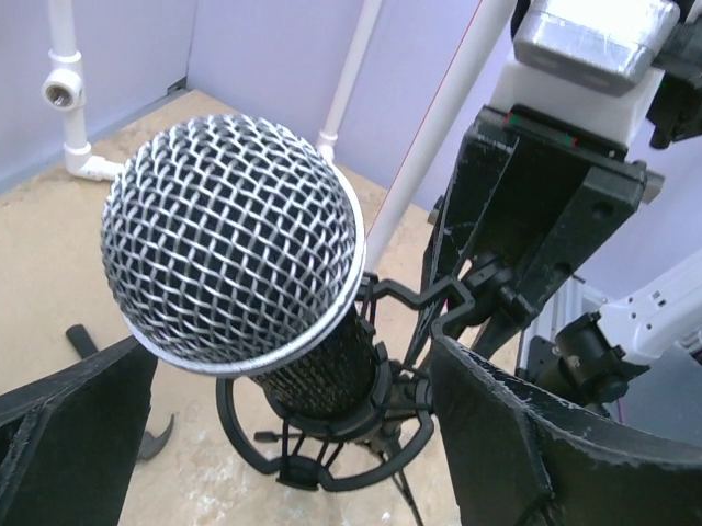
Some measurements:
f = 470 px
### Which one is more in the foreground, the point at (x=79, y=223) or the point at (x=283, y=504)?
The point at (x=283, y=504)

### Okay, how far behind the point at (x=148, y=390) does the point at (x=229, y=494) sit? No need to be exact.
30 centimetres

### Find the distance between the point at (x=419, y=201) and the camera. No need to be exact.
87 centimetres

### What's the straight distance from the point at (x=419, y=201) over to the point at (x=268, y=486)? No need to be exact.
57 centimetres

### closest to cam between the point at (x=162, y=187) and the point at (x=268, y=486)?
The point at (x=162, y=187)

### What distance separates the point at (x=229, y=494) from the point at (x=162, y=187)? No need to be exact.
43 centimetres

### Report the point-to-point distance between the point at (x=283, y=504) and the point at (x=148, y=390). No need to be exact.
37 centimetres

